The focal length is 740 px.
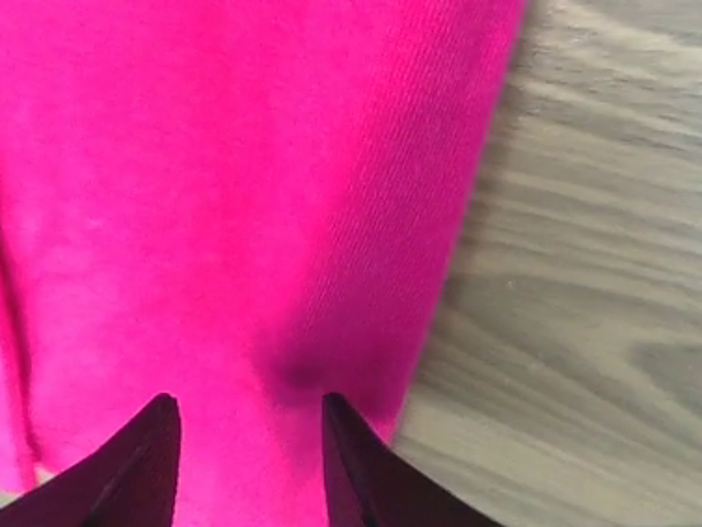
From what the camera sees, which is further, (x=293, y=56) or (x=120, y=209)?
(x=120, y=209)

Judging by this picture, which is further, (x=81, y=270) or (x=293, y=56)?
(x=81, y=270)

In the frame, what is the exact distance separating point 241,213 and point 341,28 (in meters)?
0.042

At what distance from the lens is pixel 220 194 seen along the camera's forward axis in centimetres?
14.0

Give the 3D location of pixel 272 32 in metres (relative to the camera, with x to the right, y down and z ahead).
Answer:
(-0.013, -0.036, 0.118)

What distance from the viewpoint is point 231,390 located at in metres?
0.164

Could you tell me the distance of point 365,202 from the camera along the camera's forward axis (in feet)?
0.411

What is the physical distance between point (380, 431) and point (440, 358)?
0.075 feet

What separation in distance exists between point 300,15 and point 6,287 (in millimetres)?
109

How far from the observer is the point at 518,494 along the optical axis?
0.159 metres

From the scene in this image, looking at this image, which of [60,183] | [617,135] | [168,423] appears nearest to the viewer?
[617,135]

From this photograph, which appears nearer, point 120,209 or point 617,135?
point 617,135

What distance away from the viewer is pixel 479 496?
0.538 feet

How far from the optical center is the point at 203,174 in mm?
138

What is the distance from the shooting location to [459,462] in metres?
0.160

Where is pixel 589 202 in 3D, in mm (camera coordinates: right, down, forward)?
(36, -9, 117)

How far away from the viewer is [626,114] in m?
0.108

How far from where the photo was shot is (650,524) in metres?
0.150

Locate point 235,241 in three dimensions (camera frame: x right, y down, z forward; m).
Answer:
(-0.023, -0.004, 0.144)

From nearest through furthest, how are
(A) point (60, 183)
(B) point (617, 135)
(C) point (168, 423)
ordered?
(B) point (617, 135)
(C) point (168, 423)
(A) point (60, 183)

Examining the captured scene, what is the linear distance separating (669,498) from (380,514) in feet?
0.277

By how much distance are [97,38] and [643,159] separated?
92 mm
